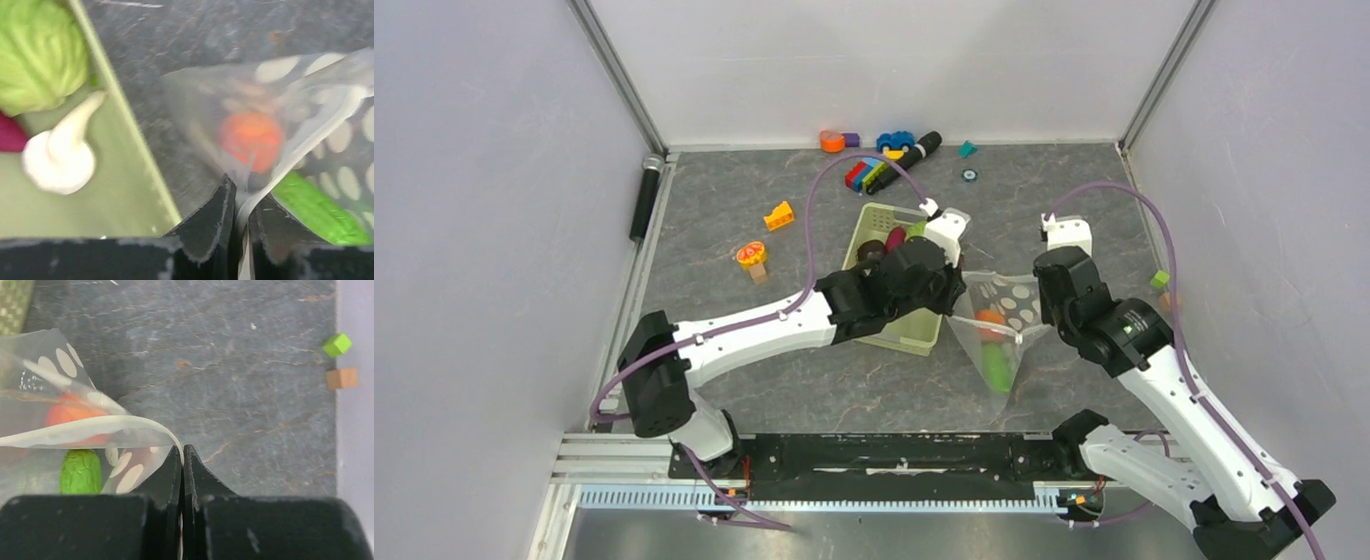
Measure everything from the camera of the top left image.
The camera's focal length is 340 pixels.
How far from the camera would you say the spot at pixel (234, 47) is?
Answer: About 38.5 centimeters
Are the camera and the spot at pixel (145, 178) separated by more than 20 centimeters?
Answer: Yes
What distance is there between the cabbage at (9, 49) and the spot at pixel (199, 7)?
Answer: About 20.7 centimeters
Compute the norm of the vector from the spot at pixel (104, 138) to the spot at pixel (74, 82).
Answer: About 6.7 centimeters
